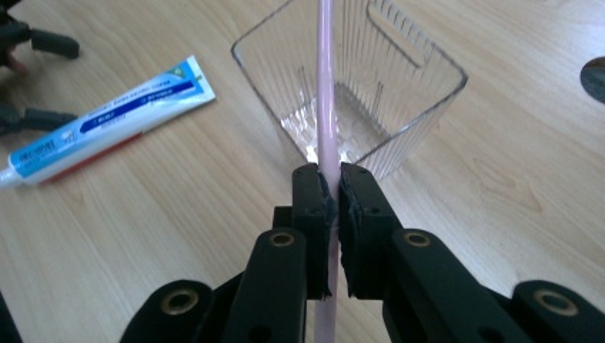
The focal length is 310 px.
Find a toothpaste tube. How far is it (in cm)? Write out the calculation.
Pixel: (177, 90)
Edge pixels: (91, 111), (111, 148)
Size in pixels = sqrt((111 - 91)^2 + (148 - 111)^2) = 42 px
Actual size: about 3.7 cm
Depth = focal length * actual size / size in pixels = 310 * 3.7 / 42 = 27.3 cm
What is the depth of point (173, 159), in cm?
29.4
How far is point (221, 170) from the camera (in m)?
0.284
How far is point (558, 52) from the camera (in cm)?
27.5
